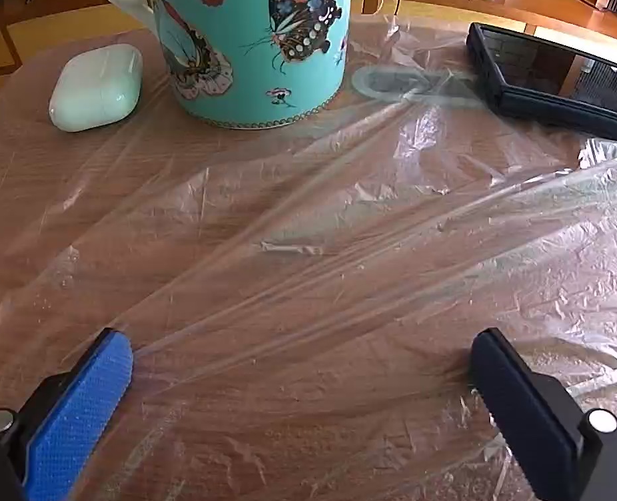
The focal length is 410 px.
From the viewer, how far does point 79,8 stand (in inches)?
34.80

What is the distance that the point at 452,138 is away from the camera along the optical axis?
0.160 m

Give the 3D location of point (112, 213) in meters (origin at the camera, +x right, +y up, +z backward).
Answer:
(-0.071, 0.013, -0.136)

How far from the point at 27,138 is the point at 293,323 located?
15.6 centimetres

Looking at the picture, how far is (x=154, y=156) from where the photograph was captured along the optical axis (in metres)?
0.151

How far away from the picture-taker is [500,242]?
0.440 ft

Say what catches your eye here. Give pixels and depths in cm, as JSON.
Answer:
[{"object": "turquoise butterfly mug", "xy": [250, 16], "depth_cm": 11.8}, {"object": "black tablet", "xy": [583, 90], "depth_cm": 16.8}]

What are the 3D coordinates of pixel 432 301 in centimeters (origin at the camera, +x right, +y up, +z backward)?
(3.8, -1.6, -12.3)

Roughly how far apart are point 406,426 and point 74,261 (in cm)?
11.9

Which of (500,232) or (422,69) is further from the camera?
(422,69)

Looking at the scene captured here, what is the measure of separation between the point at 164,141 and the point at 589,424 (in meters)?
0.168

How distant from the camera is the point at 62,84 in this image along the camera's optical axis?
0.503 ft

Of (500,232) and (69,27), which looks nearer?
(500,232)

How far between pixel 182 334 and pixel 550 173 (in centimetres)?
15.7

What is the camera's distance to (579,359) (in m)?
0.111

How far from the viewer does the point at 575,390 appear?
0.106 m

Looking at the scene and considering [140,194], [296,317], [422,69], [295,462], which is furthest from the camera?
[422,69]

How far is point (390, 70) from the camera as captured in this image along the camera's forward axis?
183 mm
